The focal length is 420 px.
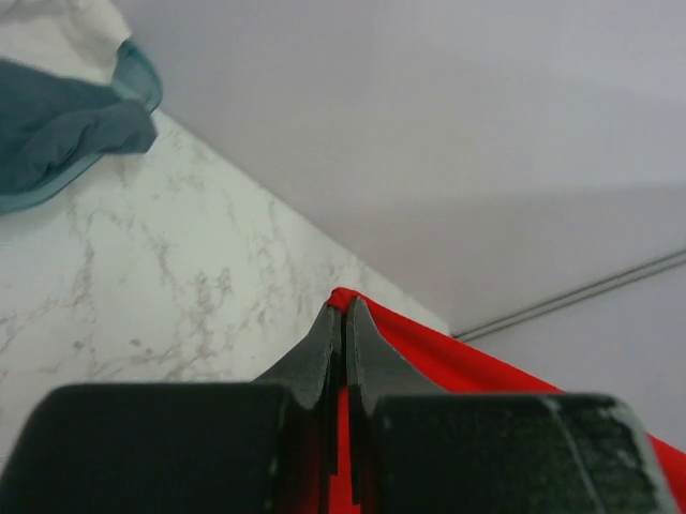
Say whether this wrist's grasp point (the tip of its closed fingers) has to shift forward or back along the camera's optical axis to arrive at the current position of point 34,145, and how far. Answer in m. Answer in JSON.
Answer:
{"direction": "forward", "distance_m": 0.282}

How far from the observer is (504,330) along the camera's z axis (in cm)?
111.2

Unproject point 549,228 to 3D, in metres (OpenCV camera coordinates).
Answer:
(0.413, -0.062, 0.862)

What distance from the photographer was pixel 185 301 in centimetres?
58.9

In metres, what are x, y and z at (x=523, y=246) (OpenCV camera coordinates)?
(0.379, -0.026, 0.909)

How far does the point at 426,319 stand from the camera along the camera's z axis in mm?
1088

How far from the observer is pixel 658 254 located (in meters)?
0.895

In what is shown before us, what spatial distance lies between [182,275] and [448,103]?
489 millimetres

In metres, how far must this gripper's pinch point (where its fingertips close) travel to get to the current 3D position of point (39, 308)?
0.451

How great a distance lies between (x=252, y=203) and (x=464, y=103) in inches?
16.09

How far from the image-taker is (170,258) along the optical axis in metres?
0.601

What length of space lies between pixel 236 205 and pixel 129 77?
0.251 metres

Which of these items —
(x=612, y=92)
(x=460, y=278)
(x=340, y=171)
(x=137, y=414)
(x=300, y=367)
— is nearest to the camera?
(x=137, y=414)

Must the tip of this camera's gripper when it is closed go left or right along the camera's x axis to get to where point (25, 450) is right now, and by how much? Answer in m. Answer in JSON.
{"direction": "left", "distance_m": 0.023}

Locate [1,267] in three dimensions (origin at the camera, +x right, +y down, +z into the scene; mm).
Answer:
(-369, 9, 441)

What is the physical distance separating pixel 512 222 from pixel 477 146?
0.208m

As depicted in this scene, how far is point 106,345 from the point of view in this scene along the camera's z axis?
48.6 centimetres

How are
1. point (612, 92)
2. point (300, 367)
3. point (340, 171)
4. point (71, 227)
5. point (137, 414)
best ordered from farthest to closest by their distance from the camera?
1. point (340, 171)
2. point (612, 92)
3. point (71, 227)
4. point (300, 367)
5. point (137, 414)

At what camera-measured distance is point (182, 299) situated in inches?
23.08

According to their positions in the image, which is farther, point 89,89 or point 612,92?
point 612,92

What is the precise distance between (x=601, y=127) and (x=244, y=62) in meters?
0.585

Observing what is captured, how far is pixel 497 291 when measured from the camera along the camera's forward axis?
1.038 m

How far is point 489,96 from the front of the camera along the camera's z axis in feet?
2.165

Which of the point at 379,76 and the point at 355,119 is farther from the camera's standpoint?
the point at 355,119

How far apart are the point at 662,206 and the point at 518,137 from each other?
1.123ft

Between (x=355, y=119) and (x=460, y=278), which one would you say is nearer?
(x=355, y=119)

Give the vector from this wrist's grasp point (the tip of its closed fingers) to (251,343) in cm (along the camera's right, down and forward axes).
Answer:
(-14.8, 11.1, 49.2)
